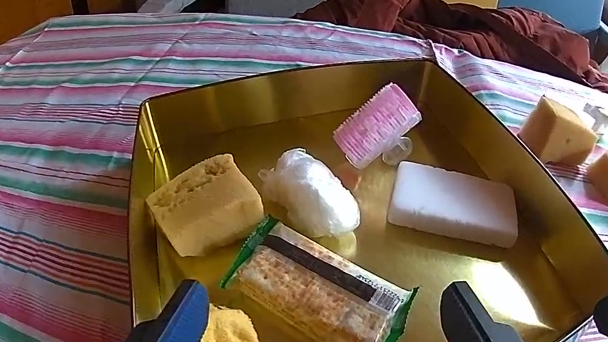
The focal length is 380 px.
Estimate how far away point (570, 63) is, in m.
0.568
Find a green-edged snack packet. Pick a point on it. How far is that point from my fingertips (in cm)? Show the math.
Where the fingertips would meet: at (322, 280), depth ≈ 13.1 cm
Green-edged snack packet: at (350, 314), depth ≈ 19.1 cm
Forward = object depth - fingertip depth = 19.1 - 13.1 = 6.0 cm
Right of the fingertips ≈ 1.5 cm
Down from the fingertips ≈ 3.5 cm
Distance = sqrt(forward^2 + right^2 + down^2) = sqrt(6.0^2 + 1.5^2 + 3.5^2) = 7.1 cm
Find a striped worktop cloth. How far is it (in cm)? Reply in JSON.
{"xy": [34, 114], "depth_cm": 34.8}
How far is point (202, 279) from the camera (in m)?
0.225
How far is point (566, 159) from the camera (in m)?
0.331
